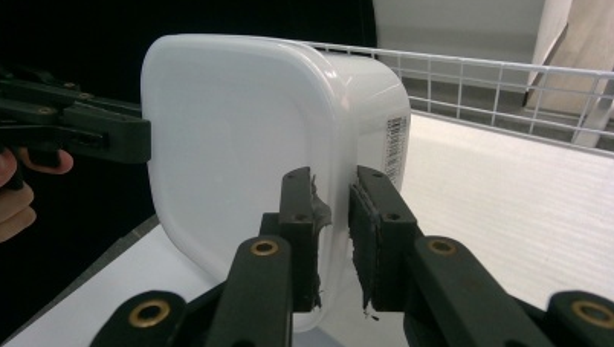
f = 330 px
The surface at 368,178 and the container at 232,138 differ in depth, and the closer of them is the surface at 368,178.
